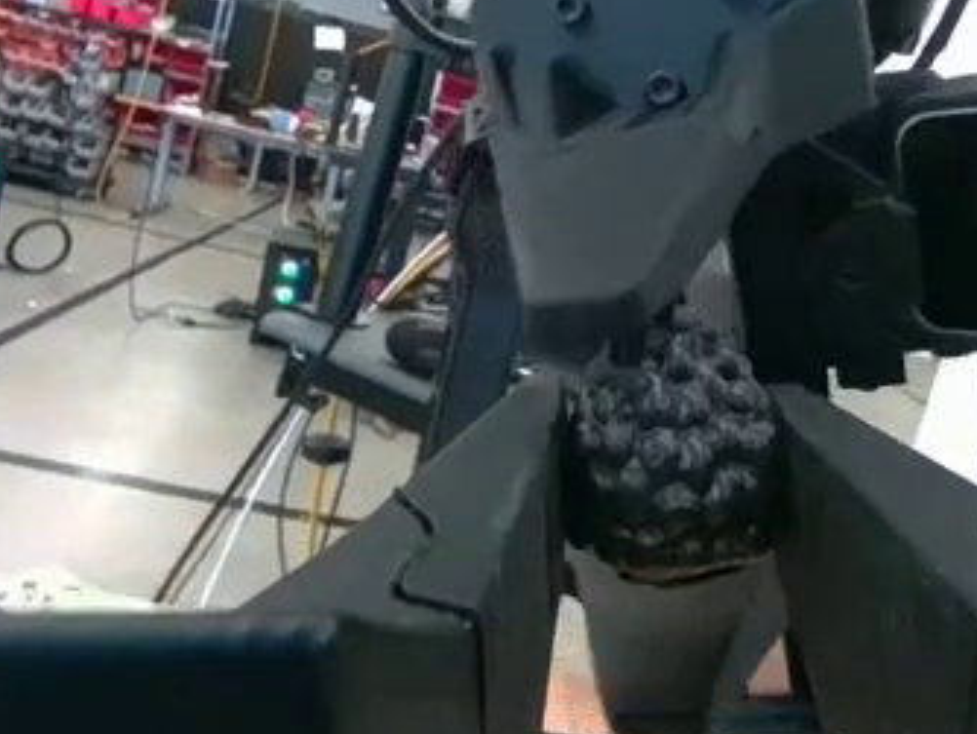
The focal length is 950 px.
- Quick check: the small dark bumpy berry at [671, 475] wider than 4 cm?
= No
